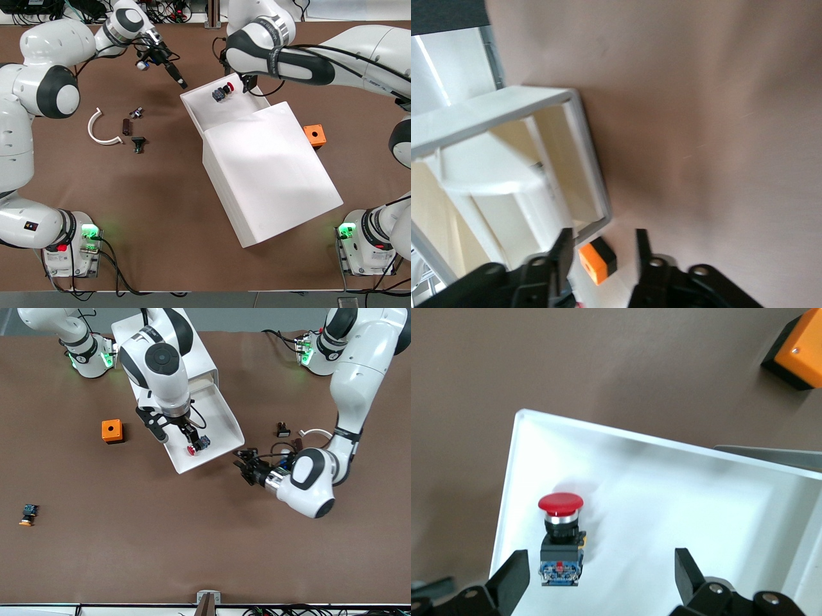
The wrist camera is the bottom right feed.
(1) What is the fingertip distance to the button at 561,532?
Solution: 6.2 cm
